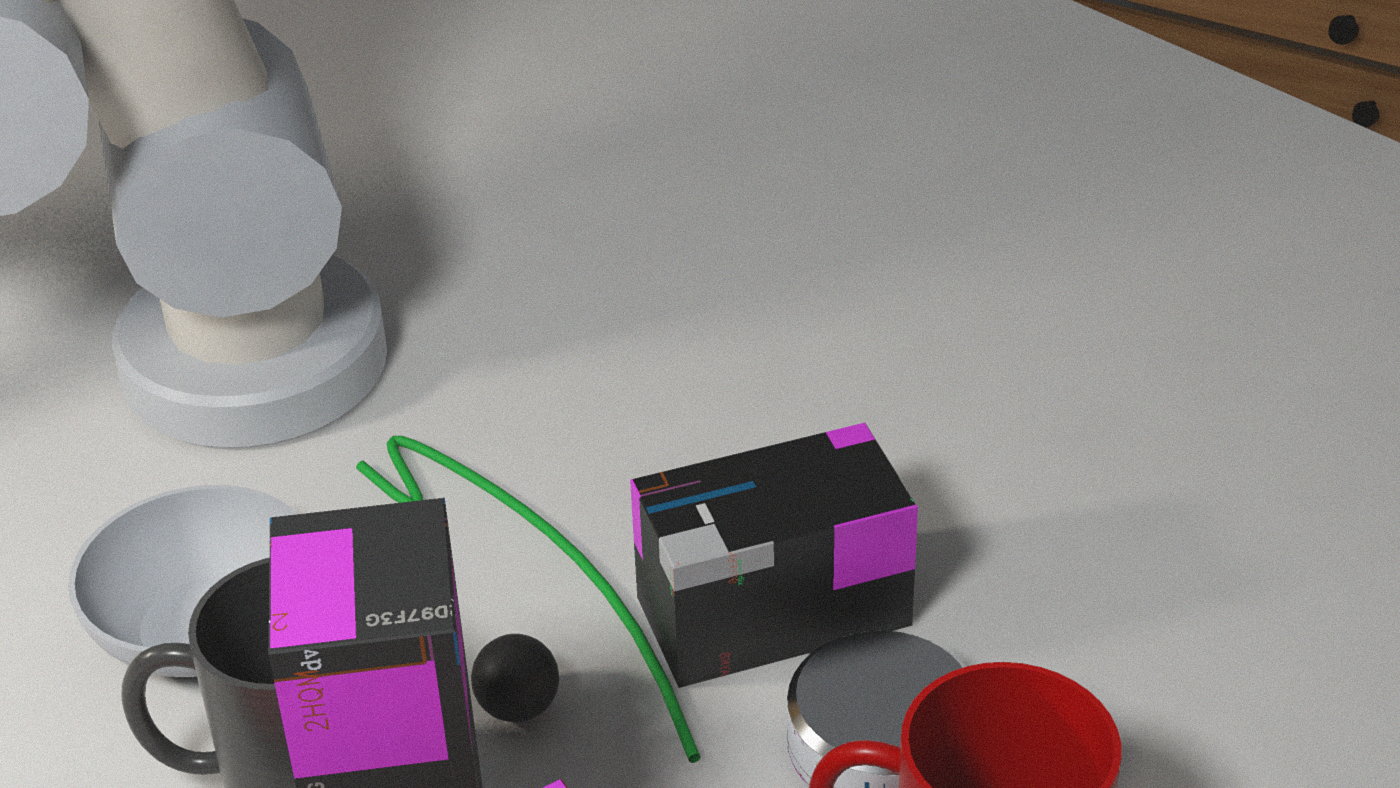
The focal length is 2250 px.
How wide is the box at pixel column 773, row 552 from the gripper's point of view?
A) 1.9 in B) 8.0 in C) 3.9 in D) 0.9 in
C
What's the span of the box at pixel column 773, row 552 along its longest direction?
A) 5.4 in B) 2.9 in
A
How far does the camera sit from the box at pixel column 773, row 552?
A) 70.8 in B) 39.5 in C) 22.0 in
B
